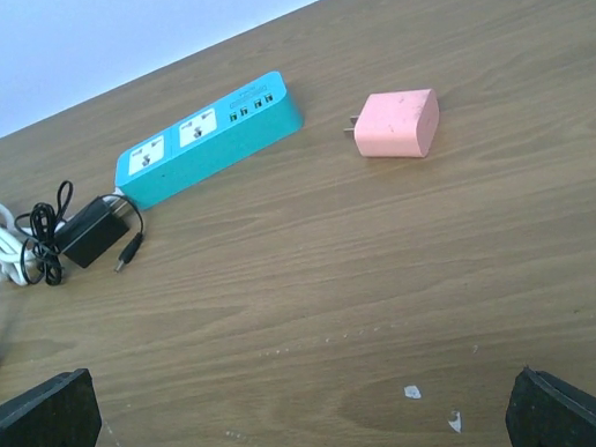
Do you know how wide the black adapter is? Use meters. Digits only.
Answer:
0.050
